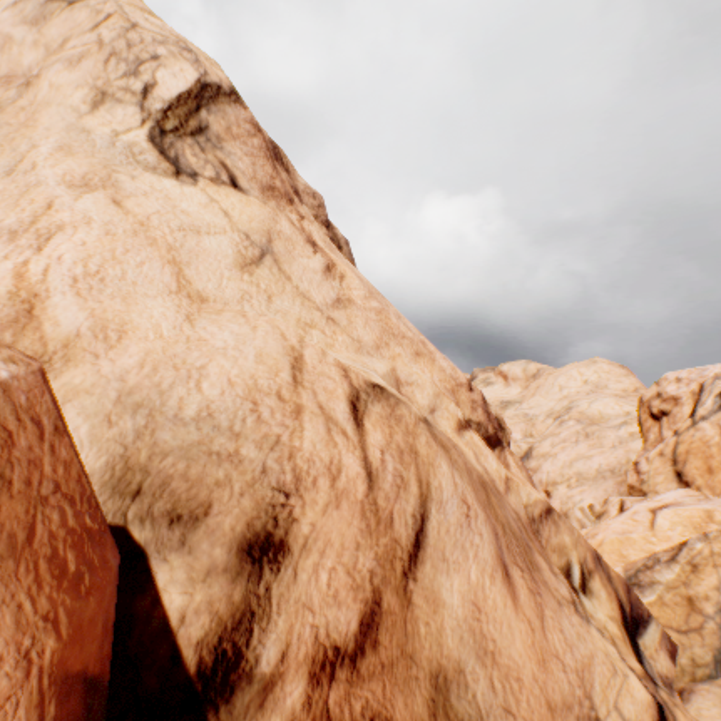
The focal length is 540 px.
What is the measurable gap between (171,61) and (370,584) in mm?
8972

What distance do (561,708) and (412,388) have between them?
3.88 metres

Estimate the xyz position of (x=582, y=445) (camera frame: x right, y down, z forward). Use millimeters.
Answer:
(14624, 5490, 37757)

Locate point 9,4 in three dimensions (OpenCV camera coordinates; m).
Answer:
(-6.39, -6.48, 8.70)

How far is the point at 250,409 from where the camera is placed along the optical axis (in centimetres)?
488

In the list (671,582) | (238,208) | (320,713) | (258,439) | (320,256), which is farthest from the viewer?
(671,582)

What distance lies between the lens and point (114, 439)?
167 inches

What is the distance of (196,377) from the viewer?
15.8 feet

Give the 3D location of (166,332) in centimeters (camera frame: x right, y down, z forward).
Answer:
(-195, -29, 518)

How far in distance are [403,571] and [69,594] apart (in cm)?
310

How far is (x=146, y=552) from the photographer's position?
3698mm

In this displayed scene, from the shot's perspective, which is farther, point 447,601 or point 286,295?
point 286,295

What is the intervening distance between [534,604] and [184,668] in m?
3.87

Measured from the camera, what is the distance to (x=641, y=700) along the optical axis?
6.51m

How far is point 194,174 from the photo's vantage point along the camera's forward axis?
775 centimetres

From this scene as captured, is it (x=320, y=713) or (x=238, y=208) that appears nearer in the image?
(x=320, y=713)

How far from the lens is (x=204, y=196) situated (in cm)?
744

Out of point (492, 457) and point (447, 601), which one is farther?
point (492, 457)

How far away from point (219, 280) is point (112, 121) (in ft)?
11.3

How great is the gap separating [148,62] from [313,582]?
28.5 feet

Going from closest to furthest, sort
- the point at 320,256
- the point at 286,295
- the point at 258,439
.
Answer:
the point at 258,439
the point at 286,295
the point at 320,256

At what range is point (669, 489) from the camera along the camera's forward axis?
29299 mm

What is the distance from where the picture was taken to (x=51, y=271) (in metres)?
4.86
